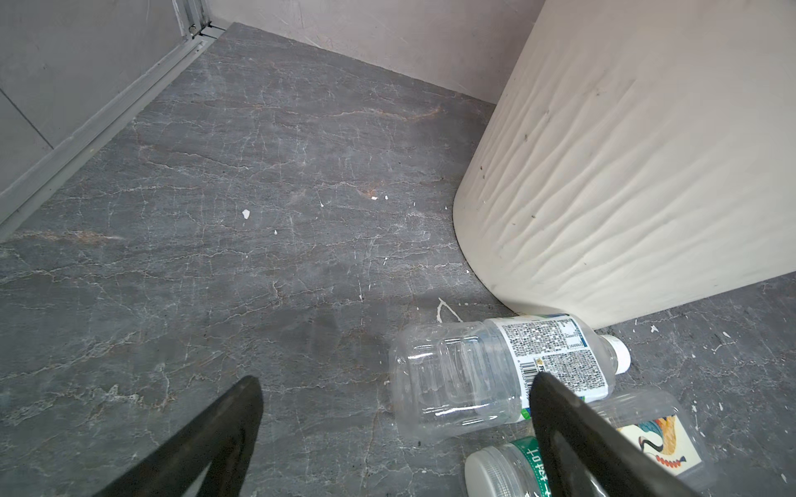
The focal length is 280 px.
**Question:** Tell me the sideways distance I'd have to cover to line up with the white cap at [623, 354]. (Unit: centimeters) Return JSON. Use signs: + is left.
**Answer:** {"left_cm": -18.8}

**Question:** camera to the white cap at [623, 354] distance pls
(Unit: centimeters) Return JSON.
**Answer:** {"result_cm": 22.9}

